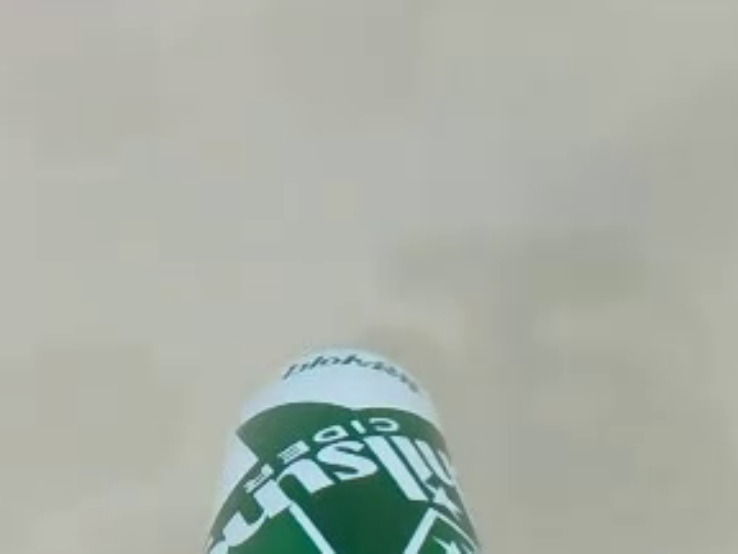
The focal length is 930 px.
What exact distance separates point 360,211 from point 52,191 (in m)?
0.116

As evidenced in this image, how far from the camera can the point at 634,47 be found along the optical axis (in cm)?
32.0

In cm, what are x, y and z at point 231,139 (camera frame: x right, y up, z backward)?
(-4.9, 5.0, -32.8)

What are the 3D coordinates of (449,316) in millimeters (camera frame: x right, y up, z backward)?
(29, -14, -327)

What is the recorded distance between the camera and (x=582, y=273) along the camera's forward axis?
1.064ft

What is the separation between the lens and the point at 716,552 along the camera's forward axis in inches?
12.81

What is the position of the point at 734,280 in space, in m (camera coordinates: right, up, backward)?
(0.134, 0.001, -0.321)

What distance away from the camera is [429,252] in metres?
0.327

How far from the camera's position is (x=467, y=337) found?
0.327 metres

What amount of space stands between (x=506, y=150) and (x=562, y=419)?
3.86 inches

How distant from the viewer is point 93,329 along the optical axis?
1.098 feet

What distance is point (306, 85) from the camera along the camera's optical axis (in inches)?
12.84

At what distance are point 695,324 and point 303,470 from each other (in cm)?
22.6

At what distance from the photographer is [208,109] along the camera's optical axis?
32.8 cm

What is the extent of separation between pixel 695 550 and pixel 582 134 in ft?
0.523

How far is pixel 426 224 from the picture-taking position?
0.326m

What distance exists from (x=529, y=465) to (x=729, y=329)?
0.294 ft

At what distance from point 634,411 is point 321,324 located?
0.387 ft
